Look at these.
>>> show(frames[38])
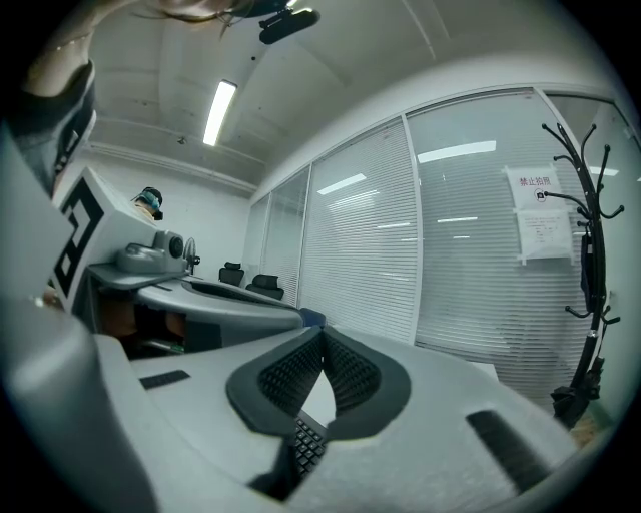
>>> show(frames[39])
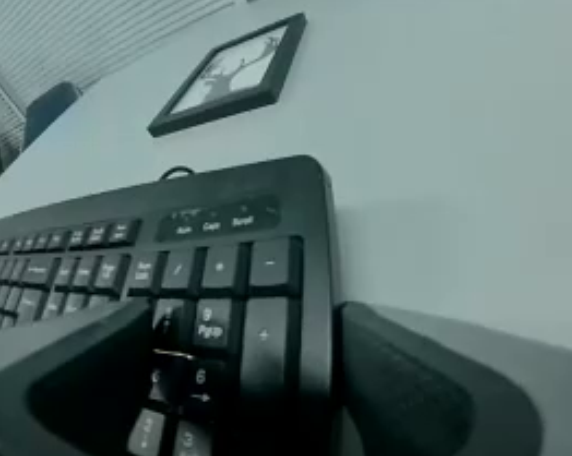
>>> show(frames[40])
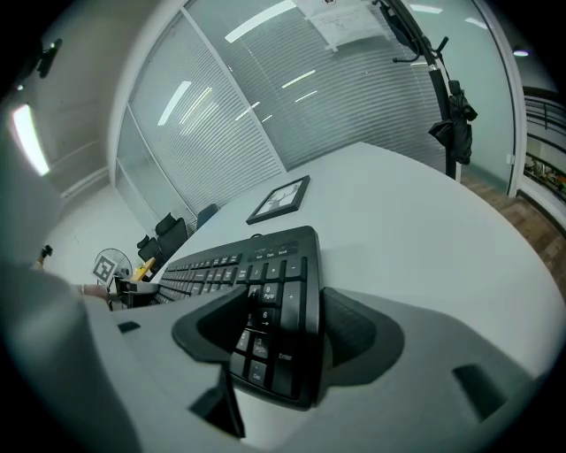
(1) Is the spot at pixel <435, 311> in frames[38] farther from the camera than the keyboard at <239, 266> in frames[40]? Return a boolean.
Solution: true
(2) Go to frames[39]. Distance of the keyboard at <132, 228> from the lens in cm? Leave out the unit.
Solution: 13.2
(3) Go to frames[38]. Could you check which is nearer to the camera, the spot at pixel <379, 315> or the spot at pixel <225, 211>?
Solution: spot at pixel <379, 315>
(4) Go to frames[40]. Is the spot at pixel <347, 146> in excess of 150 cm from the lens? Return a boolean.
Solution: false
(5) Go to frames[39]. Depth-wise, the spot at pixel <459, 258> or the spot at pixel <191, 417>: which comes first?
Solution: spot at pixel <191, 417>
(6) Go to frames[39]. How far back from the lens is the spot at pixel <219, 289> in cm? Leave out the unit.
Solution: 11.3
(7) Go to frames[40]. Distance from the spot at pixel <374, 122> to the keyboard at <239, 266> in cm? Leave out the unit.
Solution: 82.2
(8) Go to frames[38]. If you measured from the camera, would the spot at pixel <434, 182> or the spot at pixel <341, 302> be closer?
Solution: spot at pixel <434, 182>
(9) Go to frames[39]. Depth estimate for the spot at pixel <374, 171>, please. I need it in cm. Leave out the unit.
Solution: 16.7
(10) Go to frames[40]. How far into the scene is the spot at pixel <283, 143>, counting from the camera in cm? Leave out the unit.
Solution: 69.5
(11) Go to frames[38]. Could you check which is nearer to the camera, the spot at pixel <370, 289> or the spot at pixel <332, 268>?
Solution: spot at pixel <370, 289>
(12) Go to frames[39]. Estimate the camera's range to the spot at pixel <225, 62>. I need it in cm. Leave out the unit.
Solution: 36.0
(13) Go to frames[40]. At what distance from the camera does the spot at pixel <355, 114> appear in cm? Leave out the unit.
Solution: 50.3
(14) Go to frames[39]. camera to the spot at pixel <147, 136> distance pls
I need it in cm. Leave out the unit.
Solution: 33.0
